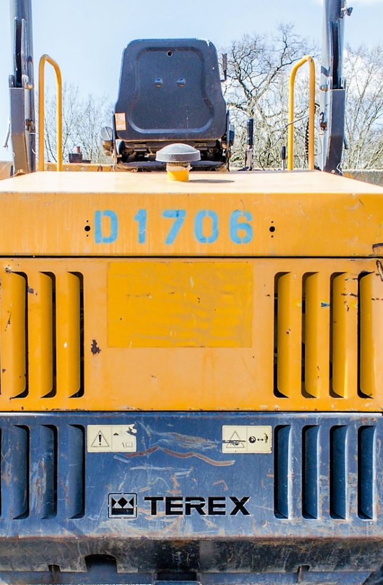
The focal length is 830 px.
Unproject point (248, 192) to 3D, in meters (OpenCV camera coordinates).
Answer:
(0.19, -0.34, 2.85)

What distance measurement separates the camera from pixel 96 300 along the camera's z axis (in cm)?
281

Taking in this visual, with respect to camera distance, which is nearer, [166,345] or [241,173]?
[166,345]

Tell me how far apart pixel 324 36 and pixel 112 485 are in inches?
91.7

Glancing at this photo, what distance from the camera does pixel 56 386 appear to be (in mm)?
2840

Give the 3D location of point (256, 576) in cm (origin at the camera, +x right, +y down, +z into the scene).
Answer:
(24, 103, 304)

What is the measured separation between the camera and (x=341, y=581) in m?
3.07

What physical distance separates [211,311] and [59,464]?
2.44 ft

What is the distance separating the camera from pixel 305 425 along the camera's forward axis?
2.87m

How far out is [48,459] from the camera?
2.86 meters

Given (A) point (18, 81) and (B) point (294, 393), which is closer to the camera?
(B) point (294, 393)

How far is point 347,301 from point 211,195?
59 centimetres

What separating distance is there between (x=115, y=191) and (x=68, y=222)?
0.20 metres

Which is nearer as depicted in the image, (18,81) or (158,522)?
(158,522)

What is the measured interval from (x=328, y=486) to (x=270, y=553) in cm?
33

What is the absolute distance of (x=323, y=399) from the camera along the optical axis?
286 cm

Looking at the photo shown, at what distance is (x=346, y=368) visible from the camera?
9.37 ft

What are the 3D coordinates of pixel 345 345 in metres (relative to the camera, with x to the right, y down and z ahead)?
(0.52, 0.18, 2.85)

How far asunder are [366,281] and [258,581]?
3.85 ft

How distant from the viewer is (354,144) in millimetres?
36126

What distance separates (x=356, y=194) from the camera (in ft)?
9.29
